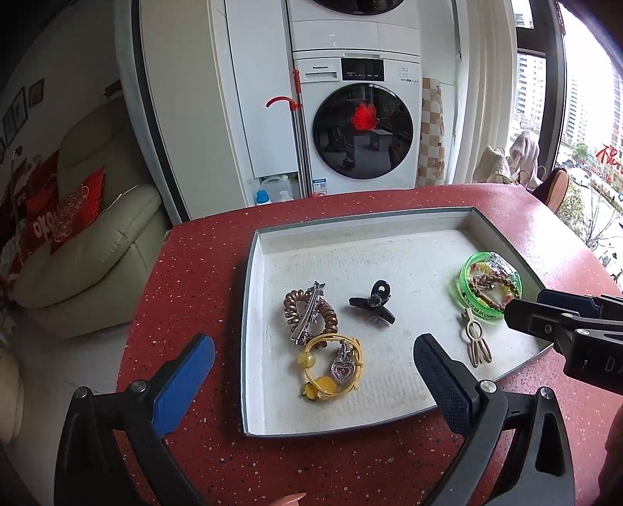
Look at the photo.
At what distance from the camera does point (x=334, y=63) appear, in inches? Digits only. 29.5
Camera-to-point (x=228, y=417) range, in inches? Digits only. 6.1
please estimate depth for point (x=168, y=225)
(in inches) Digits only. 37.5
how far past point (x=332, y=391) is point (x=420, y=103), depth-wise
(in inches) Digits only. 28.8
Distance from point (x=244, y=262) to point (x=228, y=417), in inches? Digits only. 7.2
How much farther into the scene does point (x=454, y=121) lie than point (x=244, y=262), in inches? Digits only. 31.6
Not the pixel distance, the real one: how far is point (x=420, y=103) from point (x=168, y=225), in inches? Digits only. 52.5
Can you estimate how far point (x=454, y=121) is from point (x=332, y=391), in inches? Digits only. 62.9
